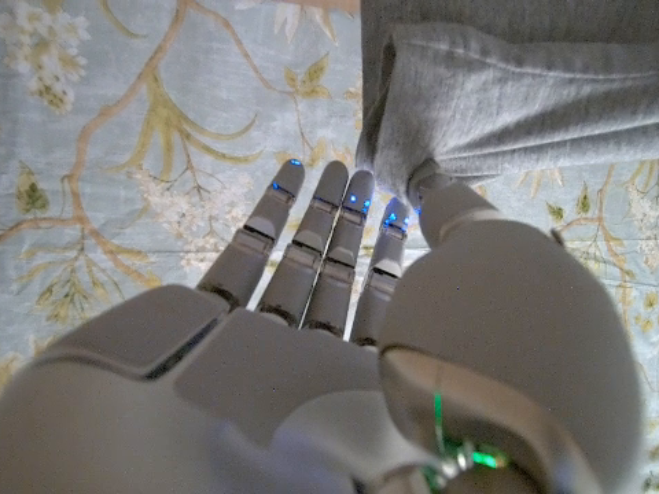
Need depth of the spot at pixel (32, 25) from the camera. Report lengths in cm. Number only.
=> 29.7
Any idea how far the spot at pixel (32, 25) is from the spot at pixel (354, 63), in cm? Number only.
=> 30.0
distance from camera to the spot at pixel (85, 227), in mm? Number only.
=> 330
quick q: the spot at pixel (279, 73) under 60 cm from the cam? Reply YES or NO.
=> YES
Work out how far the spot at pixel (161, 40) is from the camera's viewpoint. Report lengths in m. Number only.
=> 0.315
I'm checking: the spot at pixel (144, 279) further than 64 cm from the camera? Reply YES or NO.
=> NO
